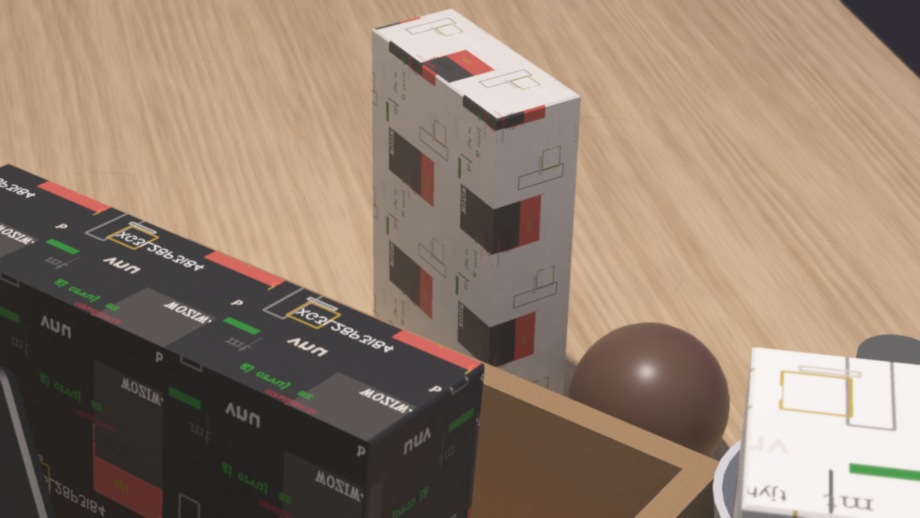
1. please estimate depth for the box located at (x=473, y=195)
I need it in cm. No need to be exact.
Around 76 cm.
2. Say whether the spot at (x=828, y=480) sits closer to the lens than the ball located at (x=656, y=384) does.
Yes.
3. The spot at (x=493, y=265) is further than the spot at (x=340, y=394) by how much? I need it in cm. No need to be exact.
Around 21 cm.
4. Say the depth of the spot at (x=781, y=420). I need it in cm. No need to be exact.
Around 40 cm.
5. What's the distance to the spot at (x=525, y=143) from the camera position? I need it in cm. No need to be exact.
Around 75 cm.
